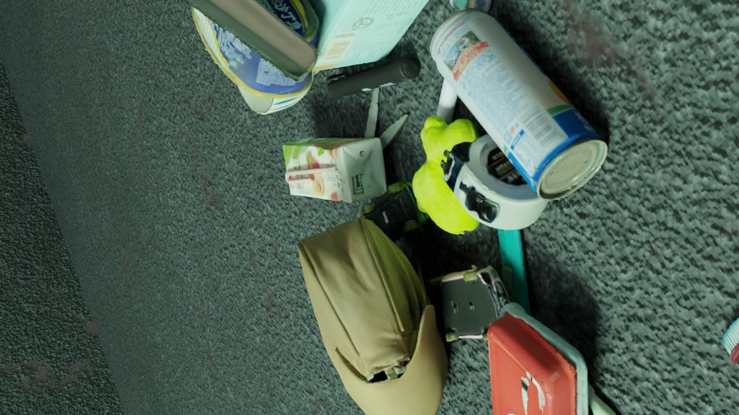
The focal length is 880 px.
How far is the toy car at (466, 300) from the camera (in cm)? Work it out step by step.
Opposite edges: (439, 311), (508, 297)
True size ≈ 5.5 cm
Apparent size = √((508 - 439)² + (311 - 297)²) = 70 px
Depth = focal length · true size / apparent size = 880 · 5.5 / 70 = 69.1 cm
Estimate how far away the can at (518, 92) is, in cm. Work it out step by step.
Opposite edges: (441, 24), (585, 184)
True size ≈ 14.0 cm
Apparent size = √((585 - 441)² + (184 - 24)²) = 215 px
Depth = focal length · true size / apparent size = 880 · 14.0 / 215 = 57.3 cm
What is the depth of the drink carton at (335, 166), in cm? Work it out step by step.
Opposite edges: (284, 171), (385, 170)
True size ≈ 9.2 cm
Apparent size = √((385 - 284)² + (171 - 170)²) = 101 px
Depth = focal length · true size / apparent size = 880 · 9.2 / 101 = 80.2 cm
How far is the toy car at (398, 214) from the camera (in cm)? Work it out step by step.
Opposite edges: (362, 216), (412, 189)
True size ≈ 4.8 cm
Apparent size = √((412 - 362)² + (216 - 189)²) = 57 px
Depth = focal length · true size / apparent size = 880 · 4.8 / 57 = 74.1 cm
